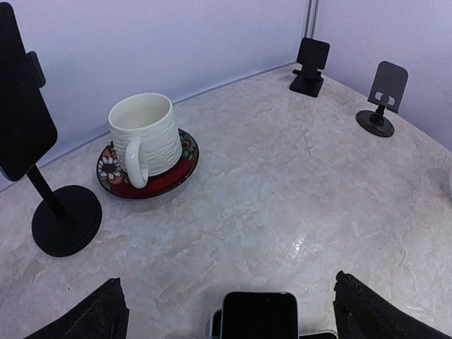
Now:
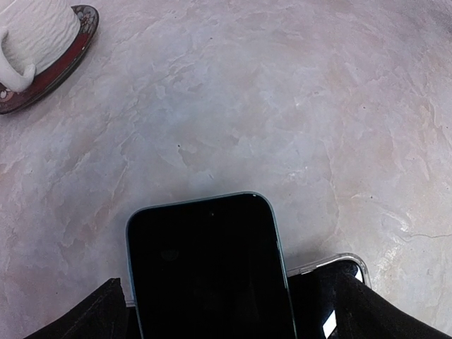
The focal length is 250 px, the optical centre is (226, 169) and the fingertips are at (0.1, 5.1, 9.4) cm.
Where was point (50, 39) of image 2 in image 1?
[165, 158]
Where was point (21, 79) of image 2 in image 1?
[143, 181]
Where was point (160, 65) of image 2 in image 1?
[239, 204]
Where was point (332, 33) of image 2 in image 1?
[349, 198]
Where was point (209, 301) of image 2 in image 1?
out of view
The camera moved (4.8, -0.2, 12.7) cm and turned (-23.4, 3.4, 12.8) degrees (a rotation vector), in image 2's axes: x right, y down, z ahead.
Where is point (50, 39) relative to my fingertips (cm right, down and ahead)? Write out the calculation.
Match in image 1: (165, 158)
Lens distortion: too large to triangulate
Depth ≈ 17.3 cm
Right of the camera ≈ -16.7 cm
Down from the camera ≈ -12.3 cm
Offset = (right, down, depth) - fingertips = (-16.7, -12.3, 17.3) - (0.1, 5.1, 9.4) = (-16.8, -17.4, 7.9) cm
Between the fingers? no
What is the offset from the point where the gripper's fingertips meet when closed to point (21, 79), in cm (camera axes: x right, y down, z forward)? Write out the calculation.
Match in image 1: (143, 181)
Lens distortion: too large to triangulate
Depth ≈ 15.5 cm
Right of the camera ≈ -17.8 cm
Down from the camera ≈ -7.8 cm
Offset = (right, down, depth) - fingertips = (-17.8, -7.8, 15.5) - (0.1, 5.1, 9.4) = (-17.9, -12.9, 6.1) cm
Between the fingers? no
